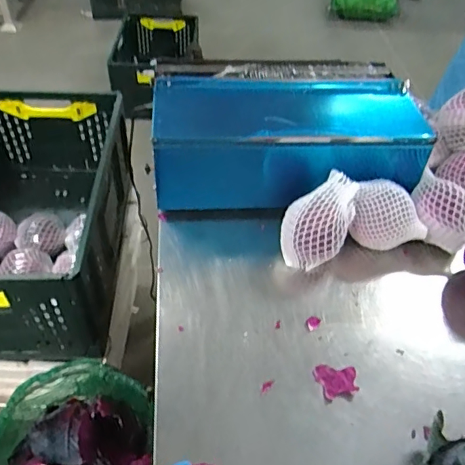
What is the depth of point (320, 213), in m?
0.783
